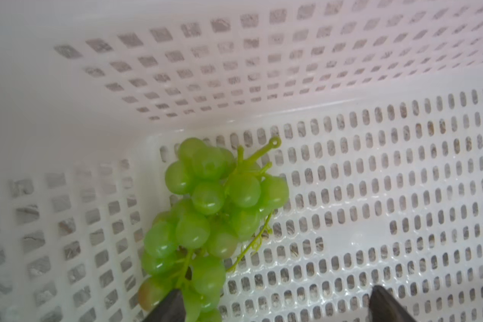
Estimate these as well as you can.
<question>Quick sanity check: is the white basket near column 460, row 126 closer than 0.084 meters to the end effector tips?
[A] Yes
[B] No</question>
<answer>[B]</answer>
